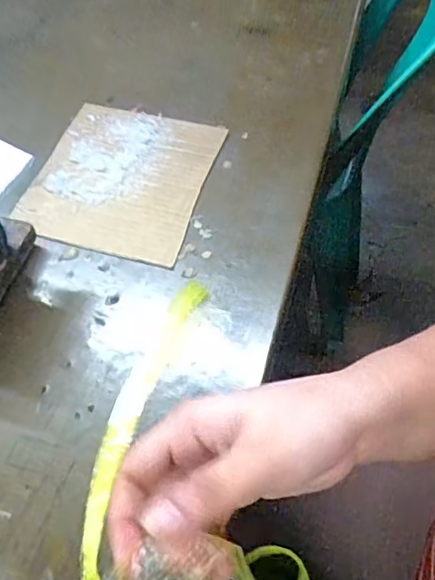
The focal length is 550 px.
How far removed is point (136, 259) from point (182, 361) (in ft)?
0.338

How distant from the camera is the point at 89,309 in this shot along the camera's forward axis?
17.53 inches

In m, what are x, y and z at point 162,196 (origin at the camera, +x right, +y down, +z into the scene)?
(-0.051, -0.087, 0.502)

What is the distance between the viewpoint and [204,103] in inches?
44.16

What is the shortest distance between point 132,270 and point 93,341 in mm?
67

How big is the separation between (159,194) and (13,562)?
302 millimetres

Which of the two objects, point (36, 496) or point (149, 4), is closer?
point (36, 496)

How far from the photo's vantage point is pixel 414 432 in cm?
28.1

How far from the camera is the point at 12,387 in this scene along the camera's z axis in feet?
1.373

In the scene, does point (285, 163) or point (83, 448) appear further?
point (285, 163)

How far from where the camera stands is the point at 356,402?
25.6cm

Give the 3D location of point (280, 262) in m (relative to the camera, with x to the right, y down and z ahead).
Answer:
(0.053, -0.023, 0.457)

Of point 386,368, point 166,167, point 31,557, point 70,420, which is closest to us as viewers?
point 386,368

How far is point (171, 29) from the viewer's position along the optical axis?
948 millimetres

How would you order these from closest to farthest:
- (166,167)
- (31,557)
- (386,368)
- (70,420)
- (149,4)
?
(386,368) < (31,557) < (70,420) < (166,167) < (149,4)

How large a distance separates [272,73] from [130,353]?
28.50 inches

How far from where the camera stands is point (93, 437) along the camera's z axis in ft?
1.291

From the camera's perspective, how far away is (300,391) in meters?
0.256

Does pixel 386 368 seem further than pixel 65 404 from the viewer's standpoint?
No

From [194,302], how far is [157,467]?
0.665 ft

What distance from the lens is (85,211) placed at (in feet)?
1.623

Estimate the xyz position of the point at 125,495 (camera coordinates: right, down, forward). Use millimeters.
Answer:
(-39, 88, 245)

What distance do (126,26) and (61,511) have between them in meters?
0.876
